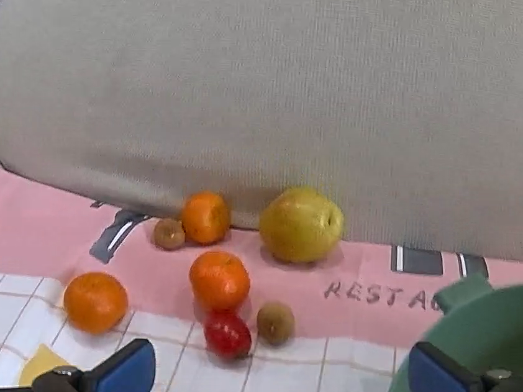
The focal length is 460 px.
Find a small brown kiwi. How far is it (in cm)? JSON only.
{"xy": [274, 319], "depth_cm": 30.8}
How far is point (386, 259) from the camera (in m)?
0.363
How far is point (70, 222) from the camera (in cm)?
41.8
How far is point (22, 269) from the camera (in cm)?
37.0
